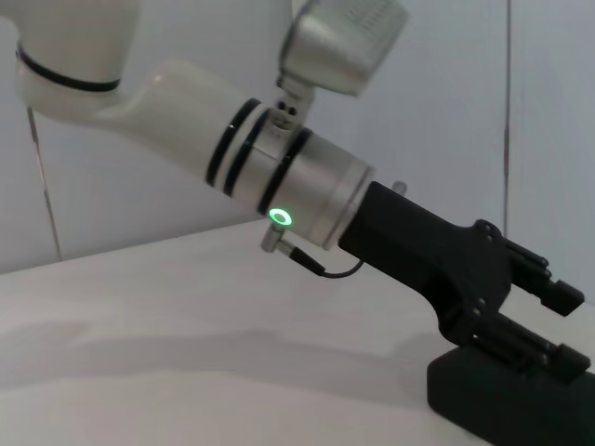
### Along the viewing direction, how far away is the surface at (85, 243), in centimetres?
75.9 centimetres

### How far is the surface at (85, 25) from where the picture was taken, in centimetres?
28.5 centimetres

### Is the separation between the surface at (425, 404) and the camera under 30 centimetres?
Nope

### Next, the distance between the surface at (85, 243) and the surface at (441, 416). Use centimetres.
54.3 centimetres

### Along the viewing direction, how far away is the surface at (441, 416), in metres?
0.394 metres

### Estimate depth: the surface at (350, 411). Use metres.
0.403 metres

